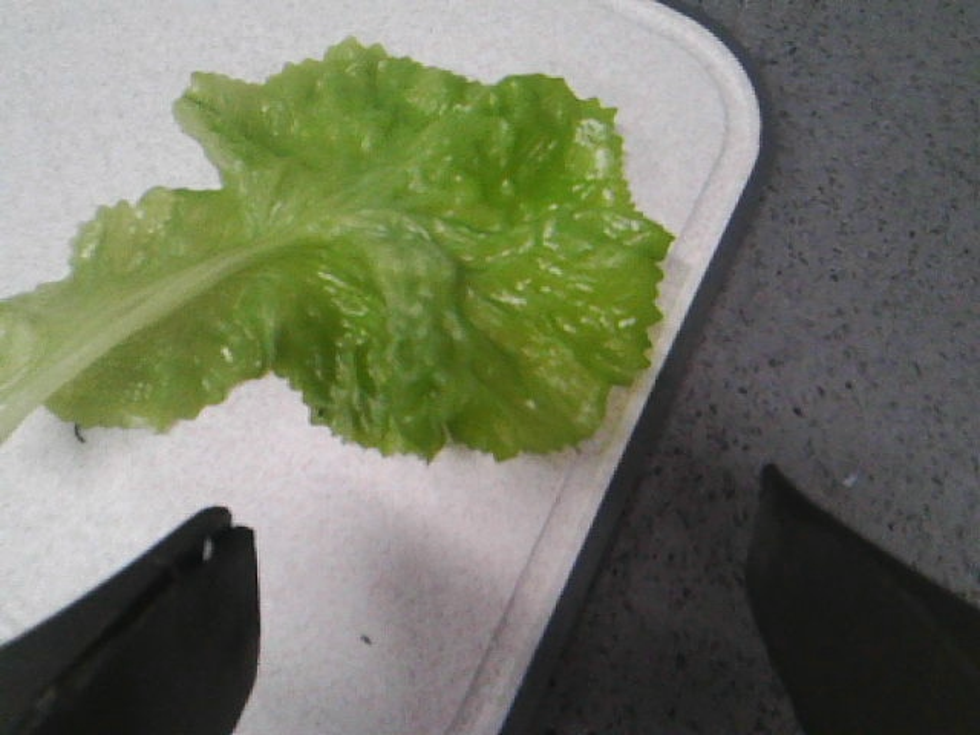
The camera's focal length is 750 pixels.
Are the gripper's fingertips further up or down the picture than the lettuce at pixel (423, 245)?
down
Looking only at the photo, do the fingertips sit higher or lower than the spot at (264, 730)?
higher
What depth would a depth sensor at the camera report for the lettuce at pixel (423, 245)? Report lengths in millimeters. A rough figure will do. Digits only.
173
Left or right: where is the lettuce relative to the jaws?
left
